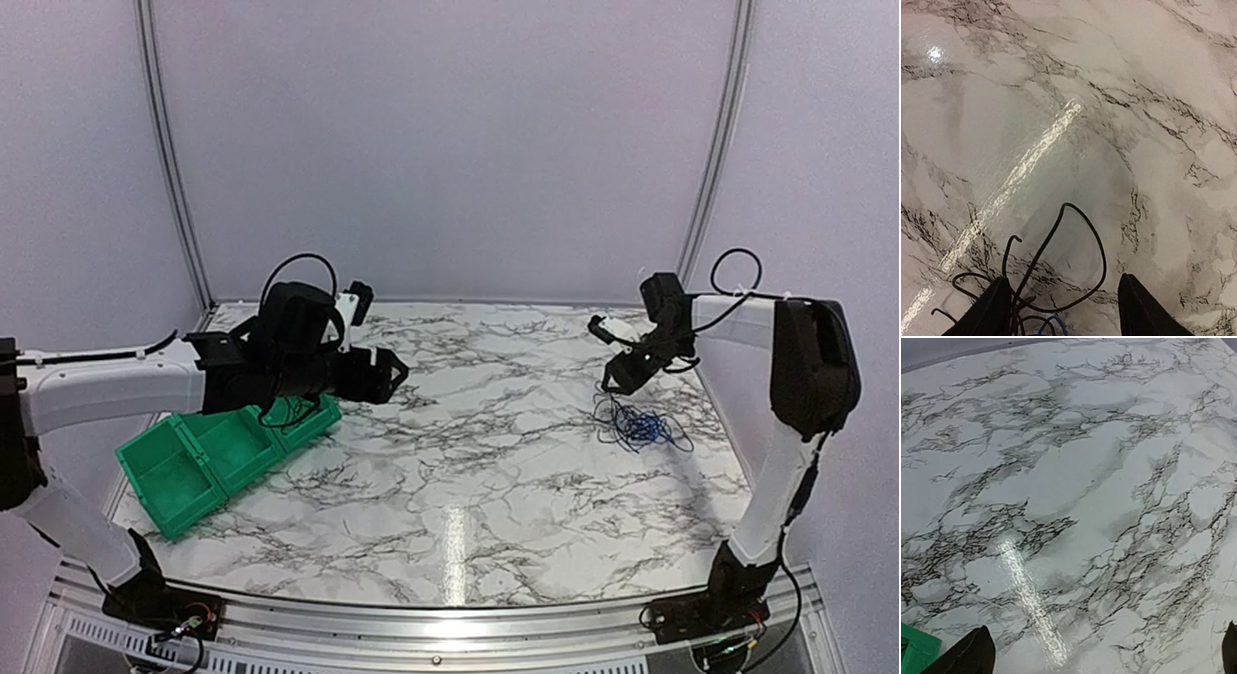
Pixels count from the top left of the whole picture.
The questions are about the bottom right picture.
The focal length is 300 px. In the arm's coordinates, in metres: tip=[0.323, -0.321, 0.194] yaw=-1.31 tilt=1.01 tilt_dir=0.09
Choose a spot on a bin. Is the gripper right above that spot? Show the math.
Bin: pixel (911, 650)
Spot straight below the gripper: (1057, 652)
Gap right in the image ≈ -0.120 m
Gap up in the image ≈ -0.014 m
Image right, in the arm's axes = (cos(yaw), sin(yaw)) = (cos(-1.31), sin(-1.31)) = (0.258, -0.966)
Image up, in the arm's axes = (-sin(yaw), cos(yaw)) = (0.966, 0.258)
Move = gap right × image right + gap up × image up = -0.120 × (0.258, -0.966) + (-0.014) × (0.966, 0.258) = (-0.044, 0.112) m
New position = tip + move = (0.323, -0.321) + (-0.044, 0.112) = (0.279, -0.209) m
Distance to move = √((-0.044)² + 0.112²) = 0.120 m
Lined up (within 0.02 m)? 0.120 ≥ 0.02, so no
